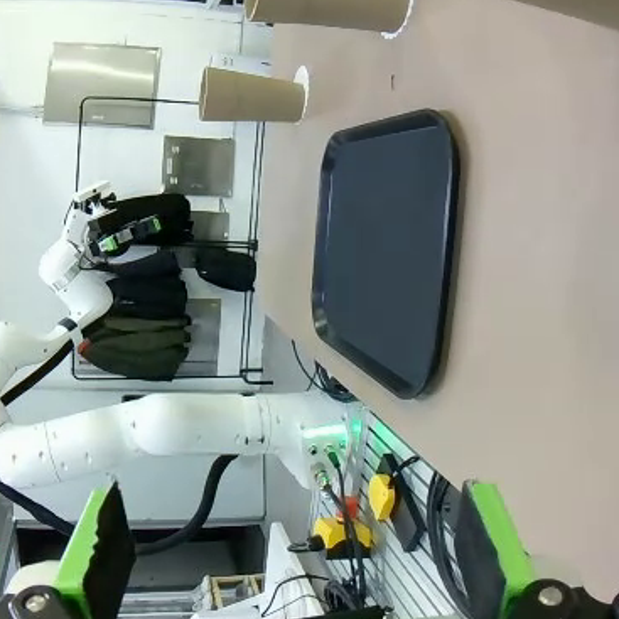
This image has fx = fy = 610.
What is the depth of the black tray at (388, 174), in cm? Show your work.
Actual size ~ 26.7 cm
Edges: (374, 376), (395, 117)
Apparent size = sqrt((395 - 374)**2 + (376 - 117)**2) = 260 px
Distance from the camera = focal length * actual size / apparent size = 610 * 26.7 / 260 = 62.6 cm
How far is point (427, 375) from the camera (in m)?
0.514
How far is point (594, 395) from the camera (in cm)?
33.4
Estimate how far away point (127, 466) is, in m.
4.460
